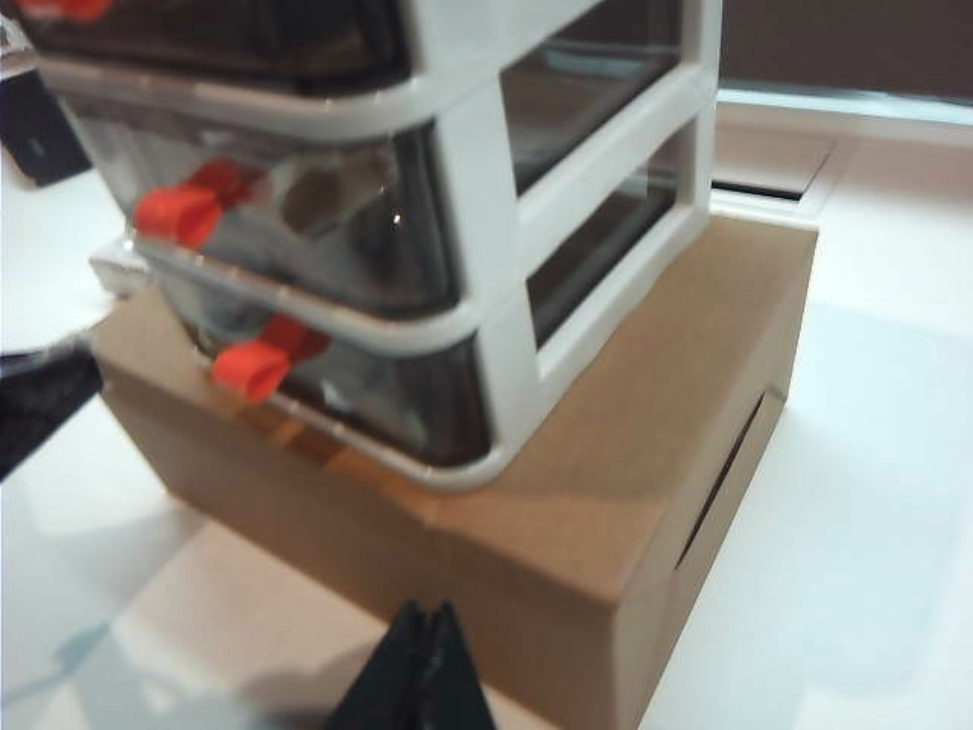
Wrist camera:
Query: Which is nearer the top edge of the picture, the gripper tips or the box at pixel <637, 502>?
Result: the box at pixel <637, 502>
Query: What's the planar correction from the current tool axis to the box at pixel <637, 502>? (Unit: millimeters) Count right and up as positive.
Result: 44, -41
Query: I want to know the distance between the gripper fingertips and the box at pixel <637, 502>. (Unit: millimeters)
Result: 92
